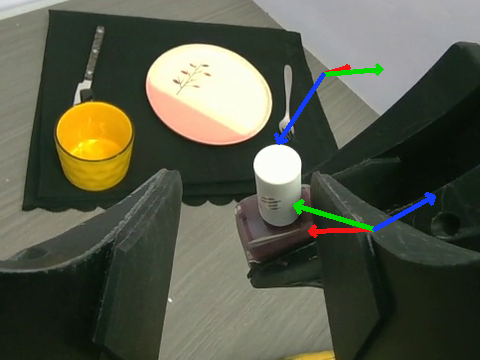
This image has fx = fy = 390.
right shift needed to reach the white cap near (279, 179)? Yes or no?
yes
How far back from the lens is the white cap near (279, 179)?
4.8 inches
